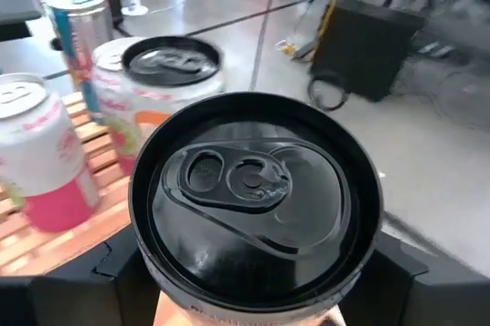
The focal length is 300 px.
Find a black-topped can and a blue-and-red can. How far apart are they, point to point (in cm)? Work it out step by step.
Black-topped can: at (255, 193), depth ≈ 7.1 cm
Blue-and-red can: at (81, 16), depth ≈ 26.9 cm
Difference across the image ≈ 19.6 cm
Depth difference = 26.9 − 7.1 = 19.8 cm
Distance = √(difference across the image² + depth difference²) = √(19.6² + 19.8²) = 27.9 cm
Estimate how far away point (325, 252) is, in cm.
6.7
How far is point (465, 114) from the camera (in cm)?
213.3
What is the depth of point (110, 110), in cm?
24.0
